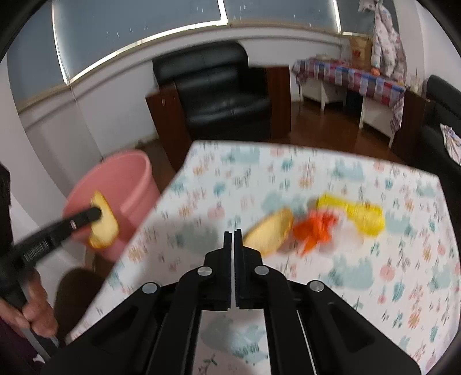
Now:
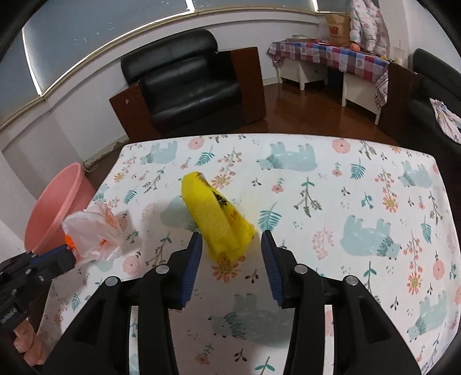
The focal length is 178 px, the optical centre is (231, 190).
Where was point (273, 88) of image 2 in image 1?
[295, 105]
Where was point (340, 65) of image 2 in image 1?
[361, 88]
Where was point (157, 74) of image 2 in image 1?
[189, 79]
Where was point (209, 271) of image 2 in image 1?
hidden
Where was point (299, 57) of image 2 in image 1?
[322, 78]
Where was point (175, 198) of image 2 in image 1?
[269, 193]
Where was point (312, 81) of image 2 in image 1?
[332, 101]
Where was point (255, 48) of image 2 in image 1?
[288, 66]
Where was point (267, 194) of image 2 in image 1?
[338, 194]
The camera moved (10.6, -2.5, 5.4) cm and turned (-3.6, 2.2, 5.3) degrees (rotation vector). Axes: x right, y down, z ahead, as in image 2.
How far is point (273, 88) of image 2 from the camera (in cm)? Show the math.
Match in image 1: (295, 105)
Lens distortion: too large to triangulate
Estimated depth ≈ 166.2 cm
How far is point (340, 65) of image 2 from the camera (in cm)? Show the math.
Match in image 1: (361, 88)
Lens distortion: too large to triangulate
Estimated depth ≈ 92.6 cm
